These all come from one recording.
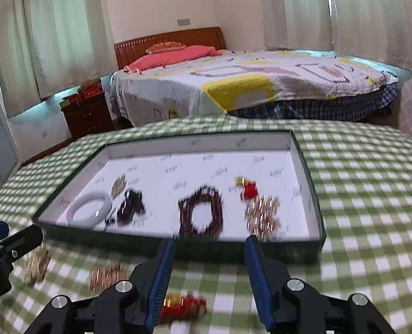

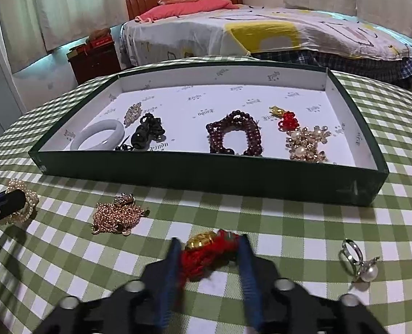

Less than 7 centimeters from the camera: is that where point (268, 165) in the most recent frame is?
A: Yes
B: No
B
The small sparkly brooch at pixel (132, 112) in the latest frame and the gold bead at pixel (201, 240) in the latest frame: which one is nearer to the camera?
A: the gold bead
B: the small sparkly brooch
A
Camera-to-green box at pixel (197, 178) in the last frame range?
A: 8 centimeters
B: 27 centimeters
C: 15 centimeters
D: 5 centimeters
C
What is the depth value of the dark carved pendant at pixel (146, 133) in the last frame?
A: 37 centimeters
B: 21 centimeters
B
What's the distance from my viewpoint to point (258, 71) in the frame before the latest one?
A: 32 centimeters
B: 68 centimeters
B
